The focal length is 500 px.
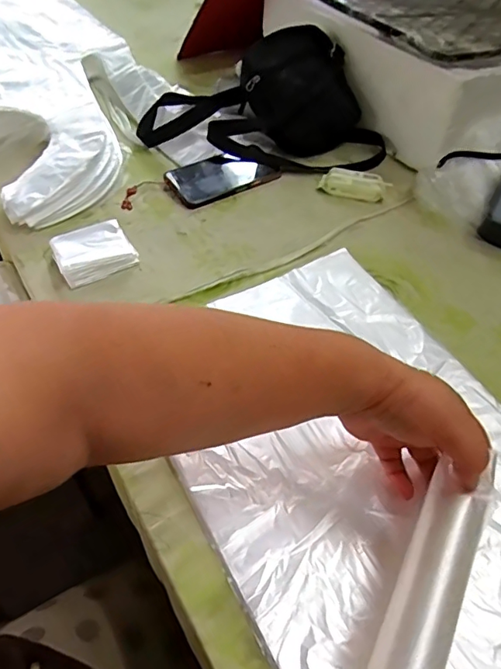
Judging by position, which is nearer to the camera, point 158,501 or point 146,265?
point 158,501

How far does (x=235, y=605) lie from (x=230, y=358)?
8.03 inches

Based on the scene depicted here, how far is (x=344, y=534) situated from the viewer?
0.399 meters

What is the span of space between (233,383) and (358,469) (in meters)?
0.200

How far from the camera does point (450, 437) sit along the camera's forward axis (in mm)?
342

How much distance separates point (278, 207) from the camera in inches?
27.05

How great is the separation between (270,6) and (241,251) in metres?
0.568

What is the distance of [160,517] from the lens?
0.406 m

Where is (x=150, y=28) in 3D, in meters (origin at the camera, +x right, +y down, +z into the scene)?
(-0.235, -0.716, 1.163)

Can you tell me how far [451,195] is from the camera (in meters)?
0.688

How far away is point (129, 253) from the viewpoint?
0.594 meters

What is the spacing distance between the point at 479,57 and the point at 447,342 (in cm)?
40.4

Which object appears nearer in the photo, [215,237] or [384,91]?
[215,237]

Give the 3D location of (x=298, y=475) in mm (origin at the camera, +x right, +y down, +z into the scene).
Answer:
(41, 121, 428)

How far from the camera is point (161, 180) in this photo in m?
0.716

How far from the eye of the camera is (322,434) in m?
0.452

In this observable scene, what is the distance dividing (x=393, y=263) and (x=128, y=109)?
53.2 centimetres

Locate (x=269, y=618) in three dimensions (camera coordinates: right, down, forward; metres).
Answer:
(0.014, 0.203, 0.355)

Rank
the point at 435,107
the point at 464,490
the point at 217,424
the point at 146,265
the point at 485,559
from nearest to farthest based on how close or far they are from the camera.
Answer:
the point at 217,424, the point at 464,490, the point at 485,559, the point at 146,265, the point at 435,107

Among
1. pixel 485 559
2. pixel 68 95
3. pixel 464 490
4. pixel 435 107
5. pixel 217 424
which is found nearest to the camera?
pixel 217 424

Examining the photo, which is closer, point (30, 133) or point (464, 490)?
point (464, 490)

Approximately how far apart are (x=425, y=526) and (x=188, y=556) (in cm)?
18.0

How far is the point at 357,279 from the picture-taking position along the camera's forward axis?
590mm
